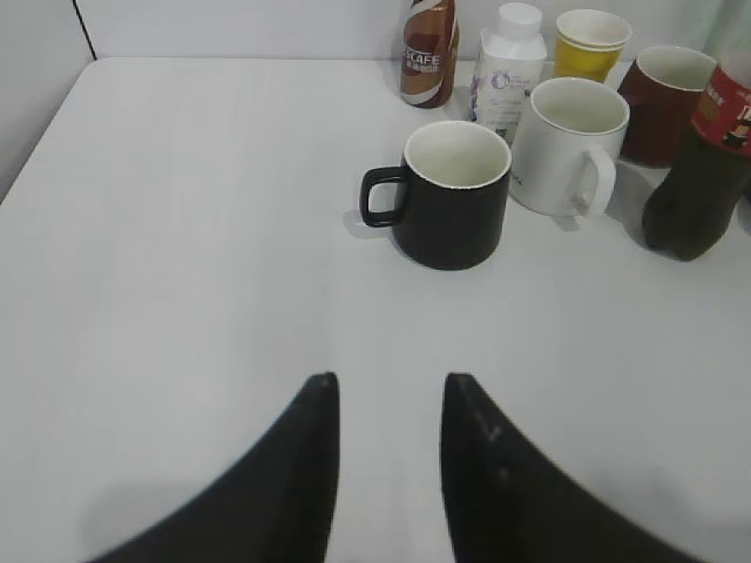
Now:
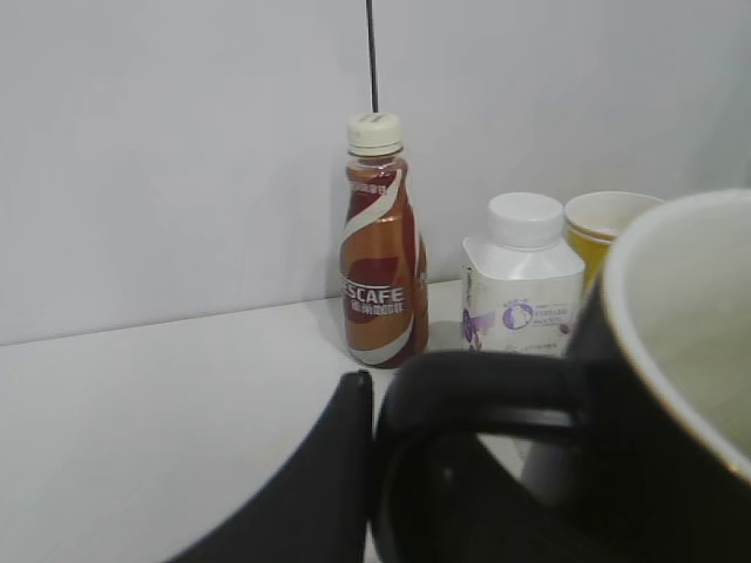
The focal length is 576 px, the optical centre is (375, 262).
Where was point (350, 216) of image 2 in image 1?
[414, 3]
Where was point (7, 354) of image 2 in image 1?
[189, 64]
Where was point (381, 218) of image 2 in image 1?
[434, 7]
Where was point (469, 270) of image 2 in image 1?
[480, 49]
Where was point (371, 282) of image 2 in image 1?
[421, 49]
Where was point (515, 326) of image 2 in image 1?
[498, 87]
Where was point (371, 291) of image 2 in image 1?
[420, 55]
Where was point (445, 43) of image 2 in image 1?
out of view
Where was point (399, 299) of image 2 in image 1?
[436, 63]
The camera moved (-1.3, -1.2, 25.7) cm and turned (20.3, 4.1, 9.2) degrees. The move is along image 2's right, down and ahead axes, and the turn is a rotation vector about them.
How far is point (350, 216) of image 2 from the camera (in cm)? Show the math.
Match in image 1: (414, 3)
Lens distortion: small
Without the rotation = (414, 3) rotated by (-20.3, -4.1, -9.2) degrees = (348, 223)
Disparity in y = 223 - 216 = 7 px, too small to triangulate
Depth ≈ 34.8 cm
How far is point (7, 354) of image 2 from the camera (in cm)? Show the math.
Match in image 1: (189, 64)
Lens distortion: small
Without the rotation = (189, 64) rotated by (-20.3, -4.1, -9.2) degrees = (139, 307)
Disparity in x = 139 - 7 = 132 px
Pixels from centre = 139 - 375 = -236 px
Depth = (focal length · move right - pixels from centre · move ahead) / disparity = (576 · (-1.3) - (-236) · 25.7) / 132 = (-748.8 - (-6065.2)) / 132 = 5316.4 / 132 = 40.3 cm
